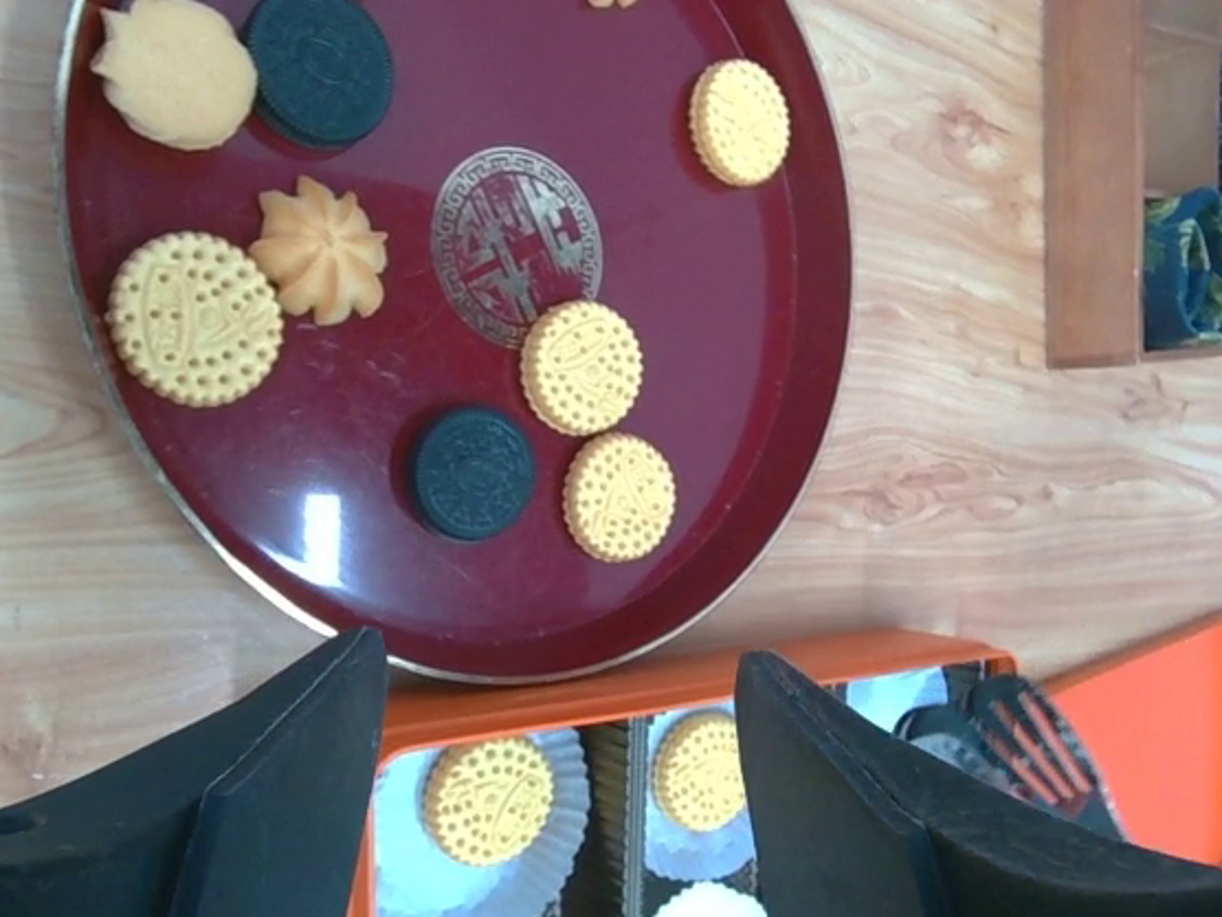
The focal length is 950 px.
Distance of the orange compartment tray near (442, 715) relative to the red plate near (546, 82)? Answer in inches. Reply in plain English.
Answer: The orange compartment tray near (442, 715) lies at a distance from the red plate near (546, 82) of about 8.8 in.
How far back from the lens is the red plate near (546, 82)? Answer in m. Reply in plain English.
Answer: The red plate near (546, 82) sits 0.338 m from the camera.
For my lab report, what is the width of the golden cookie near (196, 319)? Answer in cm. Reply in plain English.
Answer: From the image, the width of the golden cookie near (196, 319) is estimated at 4.7 cm.
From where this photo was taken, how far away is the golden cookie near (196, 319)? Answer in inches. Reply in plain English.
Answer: The range from the camera to the golden cookie near (196, 319) is 10.6 in.
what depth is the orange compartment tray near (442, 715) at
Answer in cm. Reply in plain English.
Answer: The z-distance from the camera to the orange compartment tray near (442, 715) is 29.1 cm.
